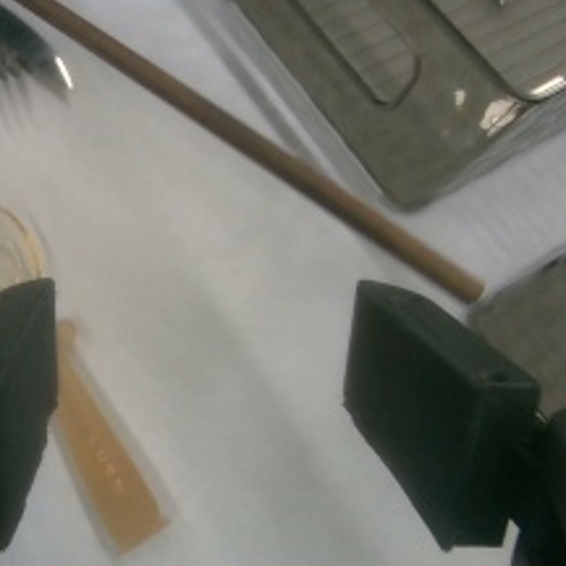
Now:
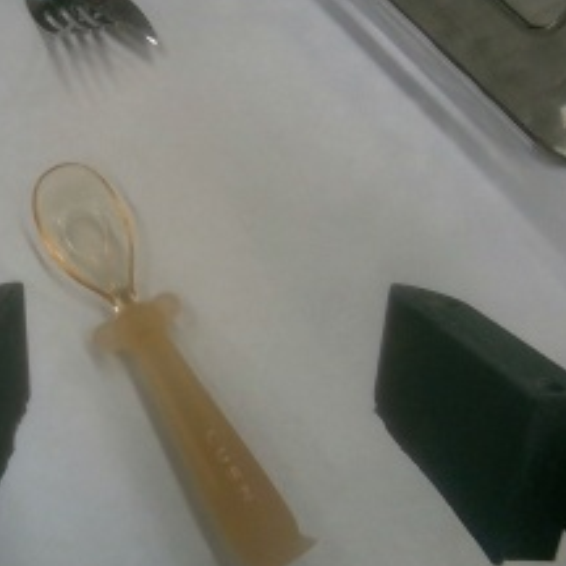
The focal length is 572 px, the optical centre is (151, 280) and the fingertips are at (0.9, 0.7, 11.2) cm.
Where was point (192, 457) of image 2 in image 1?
[79, 457]
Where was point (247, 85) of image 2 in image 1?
[150, 129]
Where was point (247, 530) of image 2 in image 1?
[117, 514]
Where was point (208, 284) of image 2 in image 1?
[104, 310]
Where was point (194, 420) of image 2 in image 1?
[82, 427]
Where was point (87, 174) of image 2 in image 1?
[3, 216]
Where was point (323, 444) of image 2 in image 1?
[188, 444]
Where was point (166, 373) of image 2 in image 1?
[62, 387]
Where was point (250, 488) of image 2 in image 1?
[122, 481]
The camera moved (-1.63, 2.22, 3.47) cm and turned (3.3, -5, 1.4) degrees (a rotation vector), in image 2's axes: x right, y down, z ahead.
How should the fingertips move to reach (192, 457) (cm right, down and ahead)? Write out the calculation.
In image 1: (79, 457)
Lens distortion: small
Corrected for the turn = (79, 457) rotated by (-3.3, 5, -1.4) degrees = (133, 494)
Parallax in x = 133 - 192 = -59 px
Pixels from centre = 133 - 151 = -18 px
Depth = (focal length · move right - pixels from centre · move ahead) / parallax = (572 · (-1.63) - (-18) · 3.47) / (-59) = (-932.36 - (-62.46)) / (-59) = -869.9 / (-59) = 14.7 cm
Right of the camera = (x - centre x) · depth / focal length = (192 - 151) · 14.7 / 572 = 1.1 cm
Down from the camera = (y - centre y) · depth / focal length = (457 - 280) · 14.7 / 572 = 4.5 cm
Offset = (right, down, depth) - fingertips = (1.1, 4.5, 14.7) - (0.9, 0.7, 11.2) = (0.2, 3.8, 3.5) cm
Would closing now pinch that exact spot? no
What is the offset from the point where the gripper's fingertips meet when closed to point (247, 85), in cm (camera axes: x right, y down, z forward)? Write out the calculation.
In image 1: (150, 129)
Lens distortion: small
Corrected for the turn = (150, 129) rotated by (-3.3, 5, -1.4) degrees = (196, 163)
Parallax in y = 163 - 85 = 78 px
Pixels from centre = 163 - 280 = -117 px
Depth = (focal length · move down - pixels from centre · move ahead) / parallax = (572 · 2.22 - (-117) · 3.47) / 78 = (1269.84 - (-405.99)) / 78 = 1675.83 / 78 = 21.5 cm
Right of the camera = (x - centre x) · depth / focal length = (247 - 151) · 21.5 / 572 = 3.6 cm
Down from the camera = (y - centre y) · depth / focal length = (85 - 280) · 21.5 / 572 = -7.3 cm
Offset = (right, down, depth) - fingertips = (3.6, -7.3, 21.5) - (0.9, 0.7, 11.2) = (2.7, -8.0, 10.3) cm
Would closing now pinch that exact spot? no
